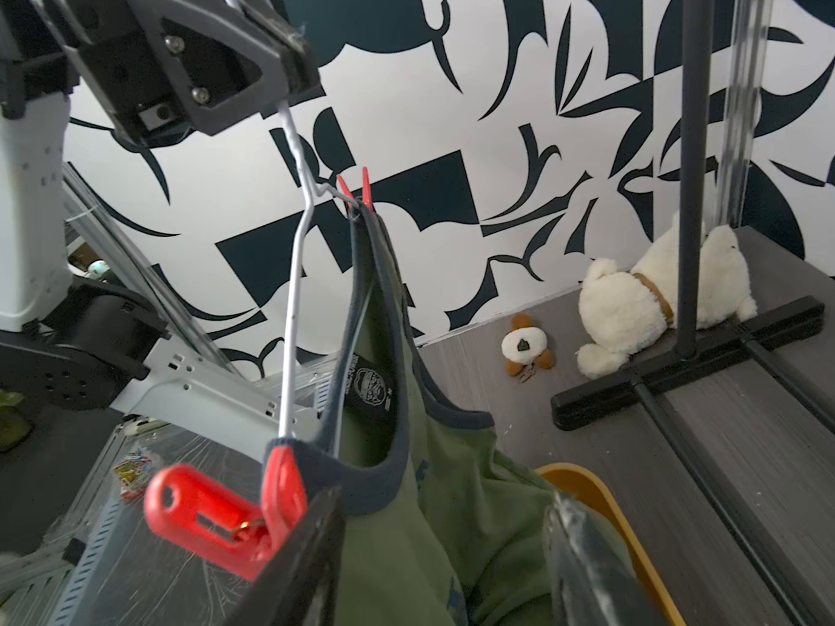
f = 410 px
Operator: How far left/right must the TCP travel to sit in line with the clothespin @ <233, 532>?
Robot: From here, 5.4 centimetres left.
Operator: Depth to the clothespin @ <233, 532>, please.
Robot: Somewhere near 9.7 centimetres.
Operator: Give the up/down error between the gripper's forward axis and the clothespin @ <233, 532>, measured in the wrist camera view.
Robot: Estimate: 0.6 centimetres down.
